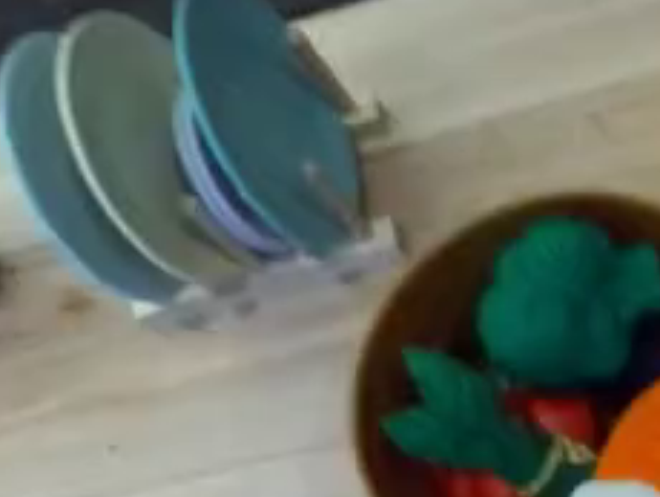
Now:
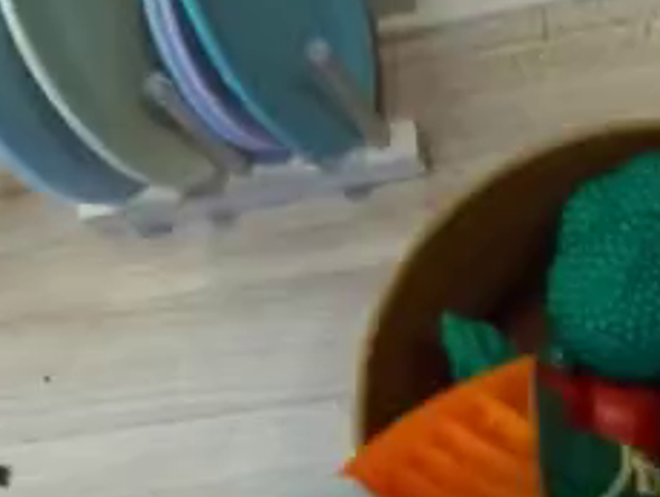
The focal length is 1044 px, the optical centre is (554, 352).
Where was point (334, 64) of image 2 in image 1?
[324, 179]
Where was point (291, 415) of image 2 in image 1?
[309, 459]
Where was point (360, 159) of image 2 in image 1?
[350, 251]
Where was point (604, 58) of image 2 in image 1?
[537, 157]
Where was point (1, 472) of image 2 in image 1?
out of view
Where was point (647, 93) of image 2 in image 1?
[572, 181]
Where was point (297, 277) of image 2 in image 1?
[306, 349]
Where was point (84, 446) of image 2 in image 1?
out of view
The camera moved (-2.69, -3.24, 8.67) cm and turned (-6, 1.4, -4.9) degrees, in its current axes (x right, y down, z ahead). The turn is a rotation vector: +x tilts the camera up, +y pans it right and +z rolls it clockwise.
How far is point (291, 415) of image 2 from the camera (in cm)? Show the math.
In image 1: (309, 459)
Lens distortion: small
Corrected for the turn = (309, 459) rotated by (6, -1.4, 4.9) degrees = (279, 327)
Shift in y = 327 - 415 = -88 px
Pixels from centre = 327 - 352 = -25 px
Depth = (focal length * move down - pixels from centre * move ahead) / shift = (1044 * (-3.24) - (-25) * 8.67) / (-88) = (-3382.56 - (-216.75)) / (-88) = -3165.81 / (-88) = 36.0 cm
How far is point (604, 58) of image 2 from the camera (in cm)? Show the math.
In image 1: (537, 157)
Lens distortion: small
Corrected for the turn = (537, 157) rotated by (6, -1.4, 4.9) degrees = (533, 39)
Shift in x = 533 - 604 = -71 px
Pixels from centre = 533 - 554 = -21 px
Depth = (focal length * move right - pixels from centre * move ahead) / shift = (1044 * (-2.69) - (-21) * 8.67) / (-71) = (-2808.36 - (-182.07)) / (-71) = -2626.29 / (-71) = 37.0 cm
